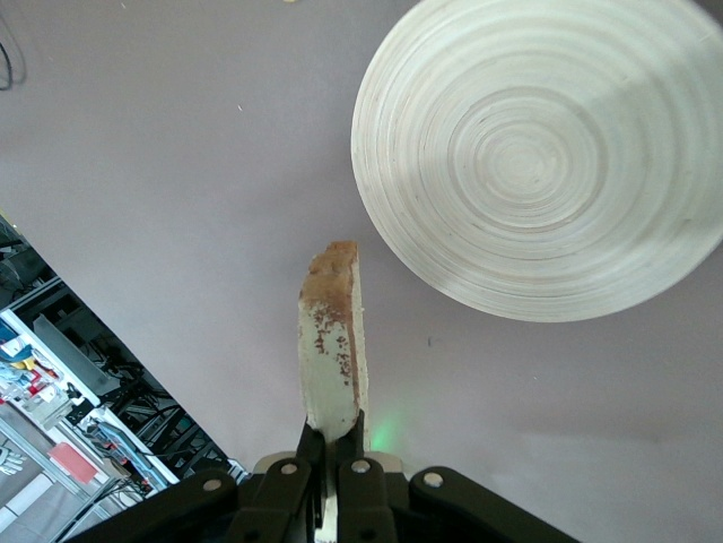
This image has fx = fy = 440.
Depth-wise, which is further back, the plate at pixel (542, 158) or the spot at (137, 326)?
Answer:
The spot at (137, 326).
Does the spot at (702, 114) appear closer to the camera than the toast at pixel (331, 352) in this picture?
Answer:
No.
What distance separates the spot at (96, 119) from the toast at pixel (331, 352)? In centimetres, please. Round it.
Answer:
Around 72 centimetres.
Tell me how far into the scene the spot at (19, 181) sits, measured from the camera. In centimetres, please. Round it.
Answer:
Around 95 centimetres.
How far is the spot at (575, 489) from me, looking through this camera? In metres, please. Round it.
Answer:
Around 0.61 metres.
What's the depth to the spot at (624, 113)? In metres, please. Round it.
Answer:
Around 0.31 metres.
